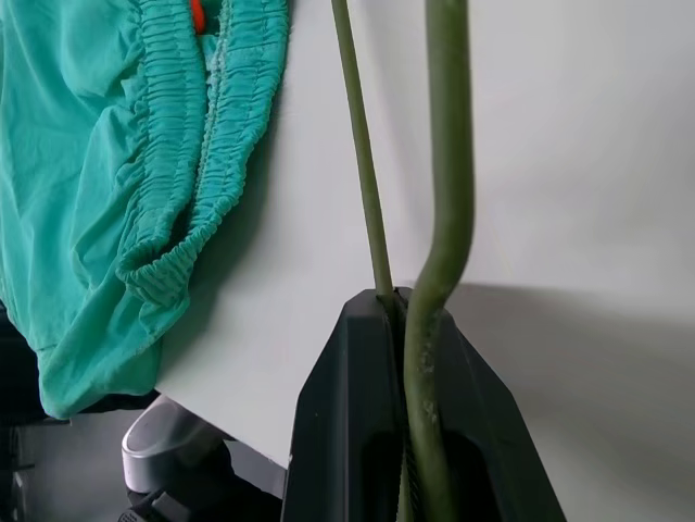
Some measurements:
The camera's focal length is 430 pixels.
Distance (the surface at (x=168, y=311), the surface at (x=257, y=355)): 38 millimetres
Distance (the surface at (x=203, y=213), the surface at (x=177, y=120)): 38 millimetres
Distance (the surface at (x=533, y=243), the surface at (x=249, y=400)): 112 millimetres
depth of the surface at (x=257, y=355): 151 millimetres
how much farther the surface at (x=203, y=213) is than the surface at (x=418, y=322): 79 millimetres
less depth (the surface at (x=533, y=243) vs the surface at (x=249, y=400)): The surface at (x=533, y=243)
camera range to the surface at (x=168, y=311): 158 millimetres
